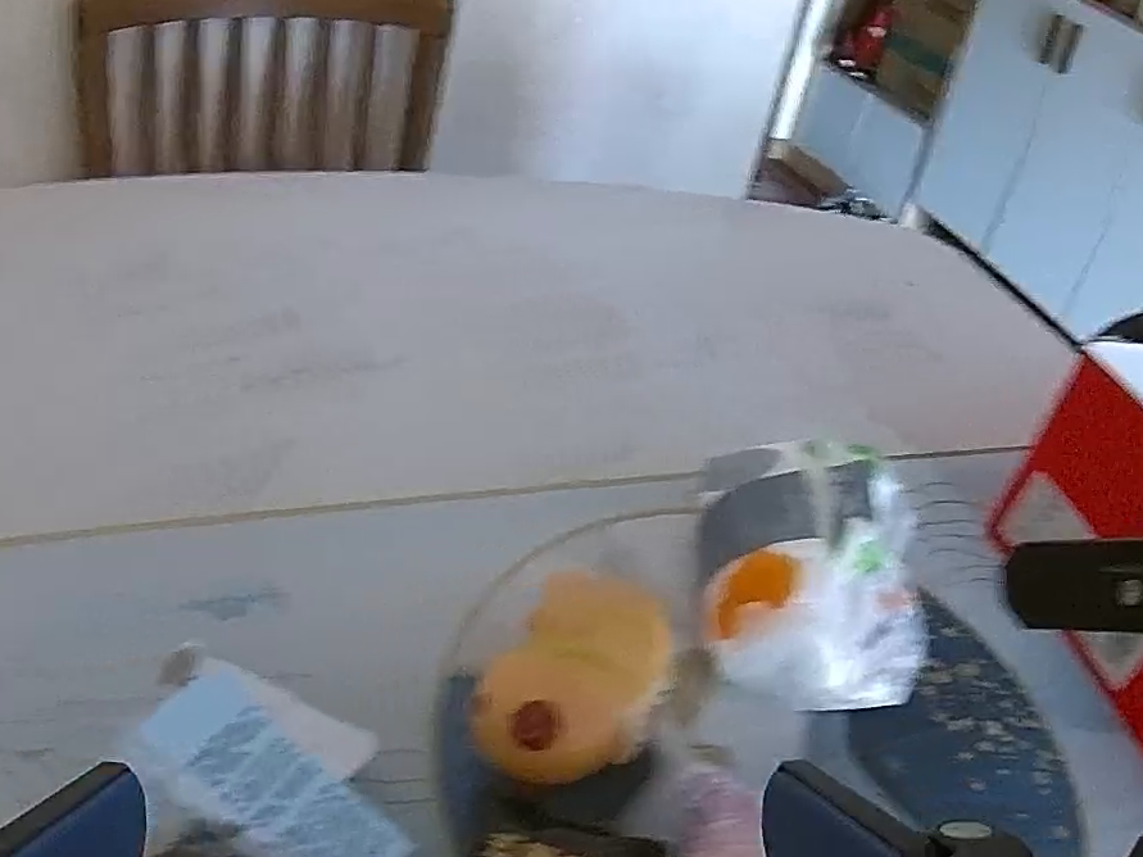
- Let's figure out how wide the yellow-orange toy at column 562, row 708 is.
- Maybe 2 inches.
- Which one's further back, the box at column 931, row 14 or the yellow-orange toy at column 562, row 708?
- The box sits farther back.
